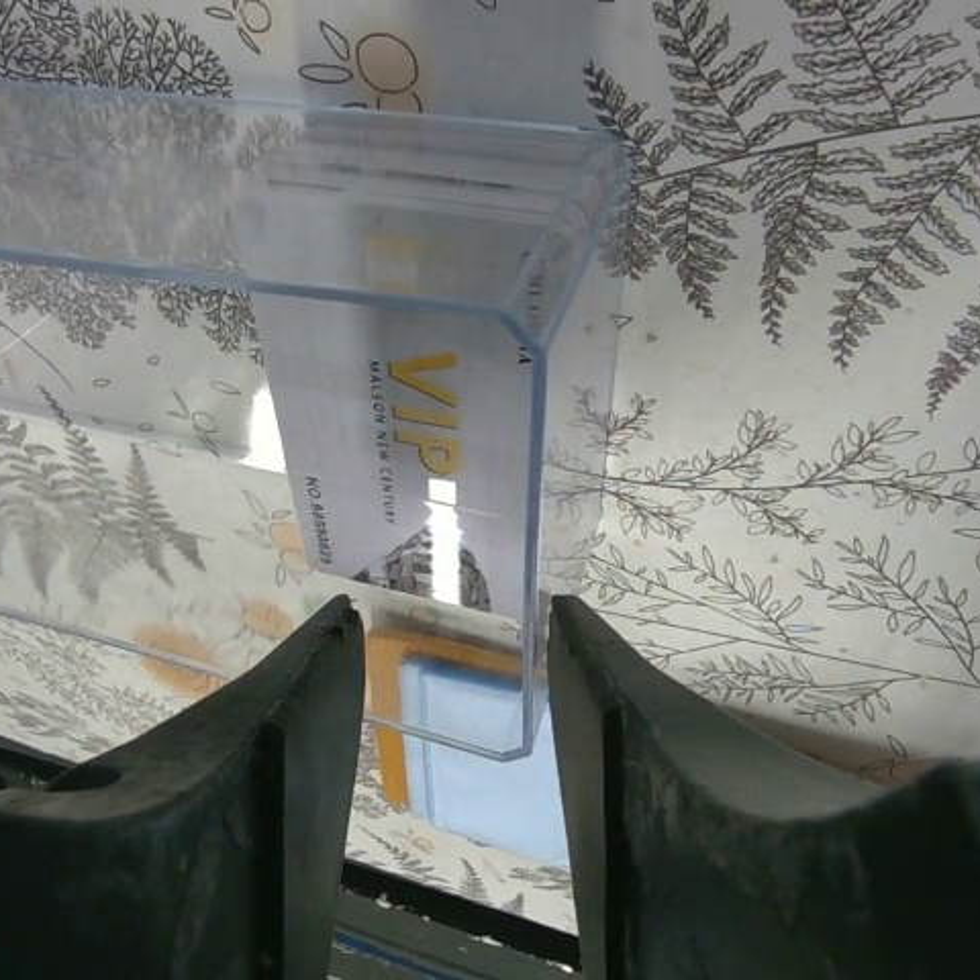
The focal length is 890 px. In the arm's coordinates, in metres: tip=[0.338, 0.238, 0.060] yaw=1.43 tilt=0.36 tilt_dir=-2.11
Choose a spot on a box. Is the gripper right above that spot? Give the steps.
Box: at (201, 388)
Spot straight below the gripper: (499, 514)
Gap right in the picture ~ -0.085 m
Gap up in the picture ~ -0.010 m (measured parallel to the ground, though from here the point appears above the landing spot)
Picture right, in the arm's axes = (cos(yaw), sin(yaw)) = (cos(1.43), sin(1.43)) = (0.140, 0.990)
Picture up, in the arm's axes = (-sin(yaw), cos(yaw)) = (-0.990, 0.140)
Move = gap right * picture right + gap up * picture up = -0.085 * (0.140, 0.990) + (-0.010) * (-0.990, 0.140) = (-0.002, -0.086) m
Target = tip + move = (0.338, 0.238) + (-0.002, -0.086) = (0.336, 0.152) m
Length of the move = sqrt((-0.002)**2 + (-0.086)**2) = 0.086 m
Lined up (within 0.02 m)? 0.086 >= 0.02, so no
